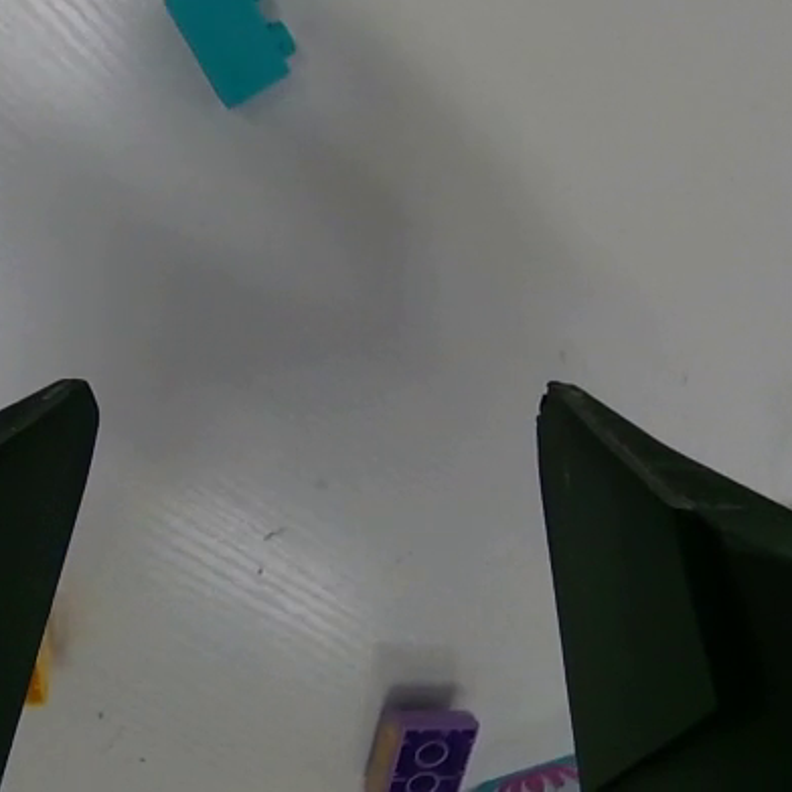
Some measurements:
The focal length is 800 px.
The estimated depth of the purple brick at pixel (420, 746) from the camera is 11.9 inches.
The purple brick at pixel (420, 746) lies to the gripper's right.
